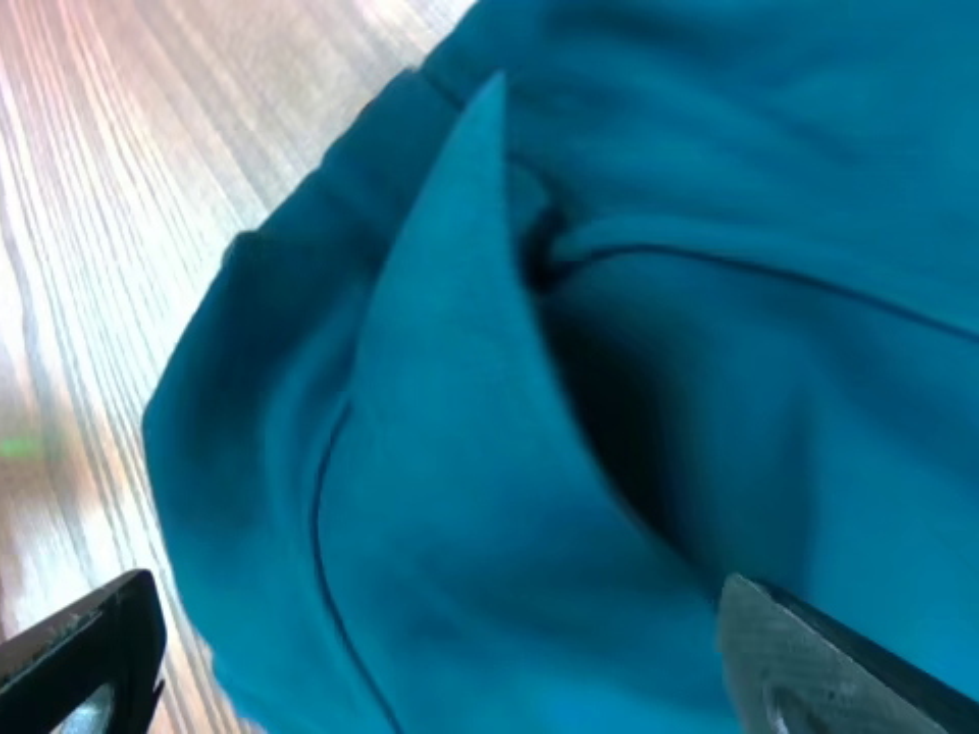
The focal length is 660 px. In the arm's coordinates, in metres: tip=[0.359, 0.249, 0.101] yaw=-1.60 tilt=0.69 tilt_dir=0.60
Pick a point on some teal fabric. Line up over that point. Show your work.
Teal fabric: pixel (653, 333)
Spot straight below the gripper: (618, 526)
Error right in the picture ≈ 0.014 m
Error up in the picture ≈ 0.052 m
Picture right, in the arm's axes = (cos(yaw), sin(yaw)) = (cos(-1.60), sin(-1.60)) = (-0.029, -1.000)
Picture up, in the arm's axes = (-sin(yaw), cos(yaw)) = (1.000, -0.029)
Move = error right * picture right + error up * picture up = 0.014 * (-0.029, -1.000) + 0.052 * (1.000, -0.029) = (0.052, -0.016) m
New position = tip + move = (0.359, 0.249) + (0.052, -0.016) = (0.411, 0.233) m
Distance to move = sqrt(0.052^2 + (-0.016)^2) = 0.054 m
Lined up before the move (within 0.02 m)? 0.054 >= 0.02, so no
